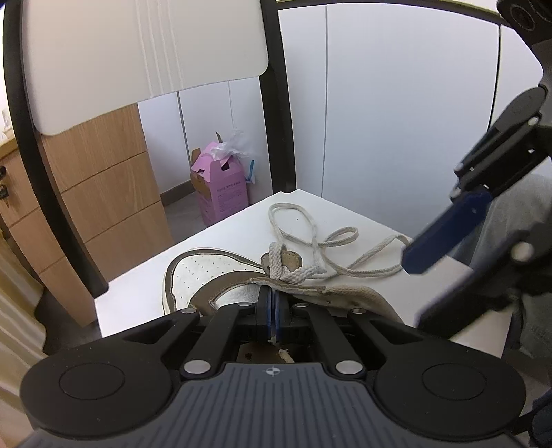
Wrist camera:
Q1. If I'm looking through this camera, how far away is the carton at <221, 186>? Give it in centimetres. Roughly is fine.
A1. Approximately 81 cm.

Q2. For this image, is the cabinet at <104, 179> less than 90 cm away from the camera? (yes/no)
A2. Yes.

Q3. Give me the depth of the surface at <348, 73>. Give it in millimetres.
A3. Approximately 453 mm.

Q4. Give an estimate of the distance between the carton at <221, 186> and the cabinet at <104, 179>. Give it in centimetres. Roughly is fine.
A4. Approximately 39 cm.

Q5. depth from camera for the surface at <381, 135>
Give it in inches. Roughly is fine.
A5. Approximately 19 in.

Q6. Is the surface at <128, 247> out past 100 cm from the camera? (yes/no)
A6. No.

